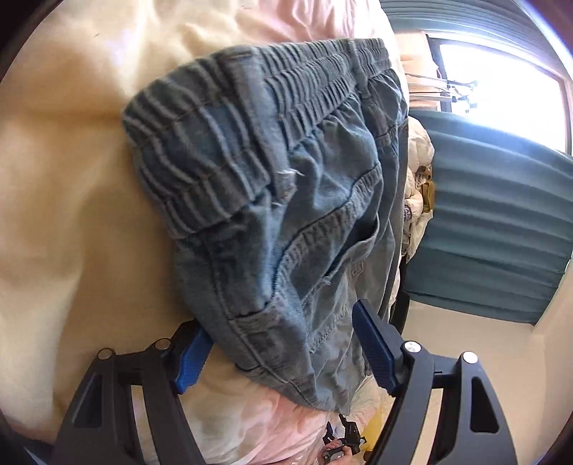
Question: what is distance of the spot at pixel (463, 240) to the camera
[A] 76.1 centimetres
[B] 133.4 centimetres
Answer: [B] 133.4 centimetres

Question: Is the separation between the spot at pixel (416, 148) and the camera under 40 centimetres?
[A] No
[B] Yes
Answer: [A] No

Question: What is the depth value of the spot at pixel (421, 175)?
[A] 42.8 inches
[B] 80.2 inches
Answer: [A] 42.8 inches

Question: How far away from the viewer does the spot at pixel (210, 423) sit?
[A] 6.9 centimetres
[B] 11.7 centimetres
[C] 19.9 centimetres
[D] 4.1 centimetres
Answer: [B] 11.7 centimetres

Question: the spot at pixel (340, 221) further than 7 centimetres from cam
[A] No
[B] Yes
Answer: [B] Yes

